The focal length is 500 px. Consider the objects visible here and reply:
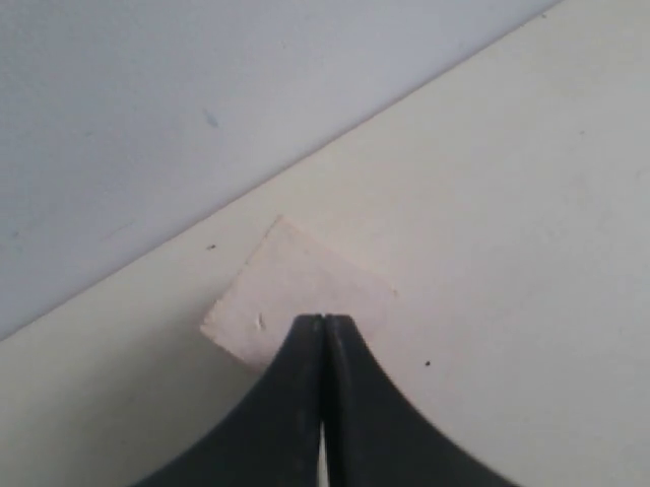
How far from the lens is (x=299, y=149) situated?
0.208m

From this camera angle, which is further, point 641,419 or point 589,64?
point 589,64

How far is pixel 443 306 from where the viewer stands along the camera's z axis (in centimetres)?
17.3

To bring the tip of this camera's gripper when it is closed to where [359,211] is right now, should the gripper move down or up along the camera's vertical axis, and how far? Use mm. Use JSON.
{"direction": "up", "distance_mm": 36}

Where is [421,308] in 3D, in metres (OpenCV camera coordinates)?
(0.034, 0.030, 0.173)

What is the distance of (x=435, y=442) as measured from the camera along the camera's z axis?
0.226 feet

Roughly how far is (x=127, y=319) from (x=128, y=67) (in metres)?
0.093

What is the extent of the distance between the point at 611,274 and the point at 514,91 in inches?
3.45

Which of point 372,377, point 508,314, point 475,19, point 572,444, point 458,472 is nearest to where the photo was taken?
point 458,472

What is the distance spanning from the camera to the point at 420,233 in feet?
0.615

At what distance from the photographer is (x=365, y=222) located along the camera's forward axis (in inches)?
7.59

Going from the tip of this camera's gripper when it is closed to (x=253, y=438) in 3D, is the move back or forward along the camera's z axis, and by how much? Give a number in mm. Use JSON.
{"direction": "back", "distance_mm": 51}

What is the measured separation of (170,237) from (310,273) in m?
0.083

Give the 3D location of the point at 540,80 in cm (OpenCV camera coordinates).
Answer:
(9.4, -6.1, 21.8)

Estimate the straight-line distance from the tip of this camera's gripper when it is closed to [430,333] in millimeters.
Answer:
60

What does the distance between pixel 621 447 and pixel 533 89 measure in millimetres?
141

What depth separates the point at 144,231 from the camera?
0.191m

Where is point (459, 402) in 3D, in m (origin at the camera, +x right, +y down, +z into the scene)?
(0.043, 0.057, 0.157)

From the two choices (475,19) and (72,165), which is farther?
(475,19)

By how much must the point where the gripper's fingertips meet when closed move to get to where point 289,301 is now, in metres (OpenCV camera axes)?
(-0.011, -0.010, 0.018)

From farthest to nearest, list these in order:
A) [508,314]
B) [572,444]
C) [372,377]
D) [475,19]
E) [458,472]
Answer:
[475,19] → [508,314] → [572,444] → [372,377] → [458,472]

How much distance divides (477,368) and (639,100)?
0.438ft

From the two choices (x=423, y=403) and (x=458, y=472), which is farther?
(x=423, y=403)

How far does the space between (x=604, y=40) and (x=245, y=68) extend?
0.168m

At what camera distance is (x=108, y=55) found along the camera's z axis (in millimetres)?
130

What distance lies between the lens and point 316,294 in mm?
138

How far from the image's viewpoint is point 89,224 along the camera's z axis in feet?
0.564
